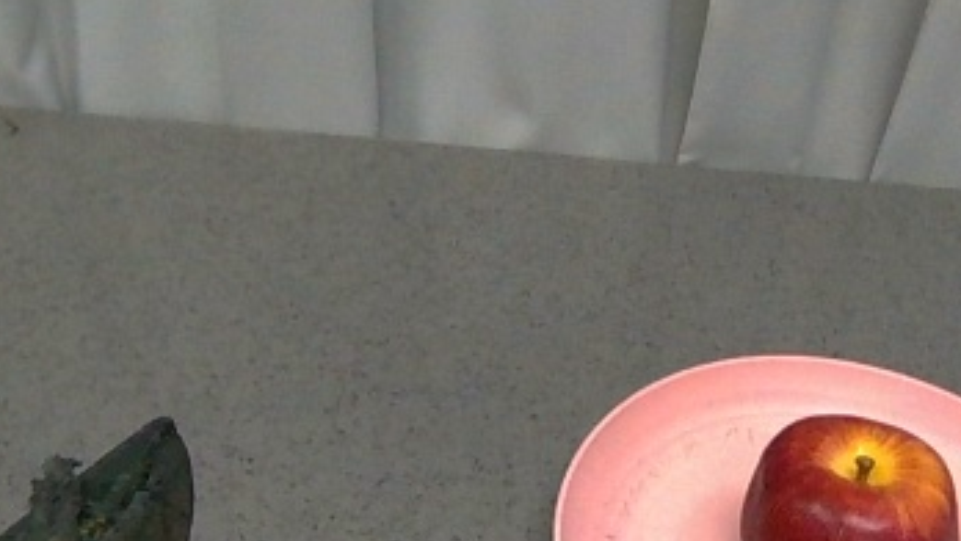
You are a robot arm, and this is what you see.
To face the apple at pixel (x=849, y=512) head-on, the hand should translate 10 cm to the right and 20 cm down.
